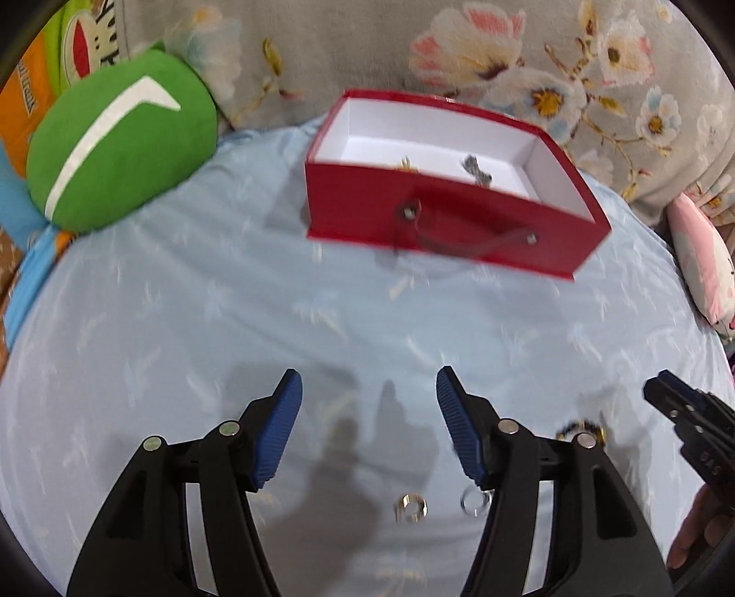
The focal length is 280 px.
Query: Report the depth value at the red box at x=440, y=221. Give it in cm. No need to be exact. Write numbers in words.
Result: Twenty-five centimetres.
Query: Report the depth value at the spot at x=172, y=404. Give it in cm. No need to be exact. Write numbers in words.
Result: Sixteen centimetres.
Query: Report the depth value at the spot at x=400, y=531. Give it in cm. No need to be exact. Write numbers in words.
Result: Thirteen centimetres.
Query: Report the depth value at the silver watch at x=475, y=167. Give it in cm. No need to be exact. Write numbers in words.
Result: Thirty-seven centimetres.
